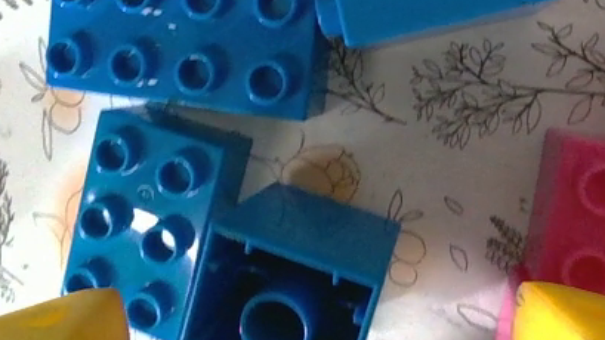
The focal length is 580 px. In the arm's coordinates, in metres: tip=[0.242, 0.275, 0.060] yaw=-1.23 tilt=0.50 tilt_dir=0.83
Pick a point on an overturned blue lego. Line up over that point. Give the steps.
Overturned blue lego: pixel (280, 325)
Going straight down, the gripper lands at: (333, 294)
Offset right in the image ≈ -0.011 m
Offset up in the image ≈ -0.007 m
Image right, in the arm's axes = (cos(yaw), sin(yaw)) = (cos(-1.23), sin(-1.23)) = (0.334, -0.942)
Image up, in the arm's axes = (-sin(yaw), cos(yaw)) = (0.942, 0.334)
Move = offset right · image right + offset up · image up = -0.011 · (0.334, -0.942) + (-0.007) · (0.942, 0.334) = (-0.010, 0.008) m
New position = tip + move = (0.242, 0.275) + (-0.010, 0.008) = (0.232, 0.283) m
Distance to move = √((-0.010)² + 0.008²) = 0.013 m
Lined up before moving (within 0.02 m)? 0.013 < 0.02, so yes
